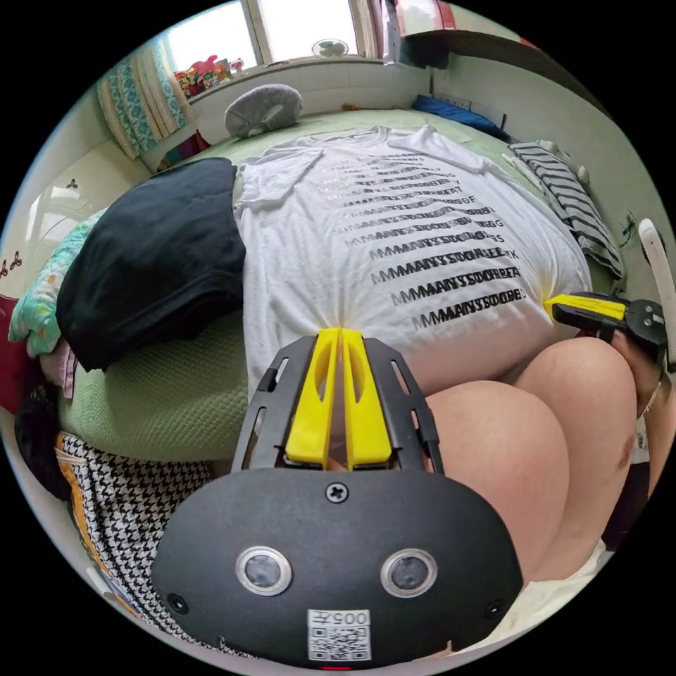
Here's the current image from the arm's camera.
what is distance of the surface at <425, 177> to the camera
Use centimetres. -> 23.0 cm
What distance is the surface at <303, 224> from the camera at? Use centimetres. -> 20.9 cm
the depth at the surface at <167, 375>? Use centimetres. -> 16.8 cm
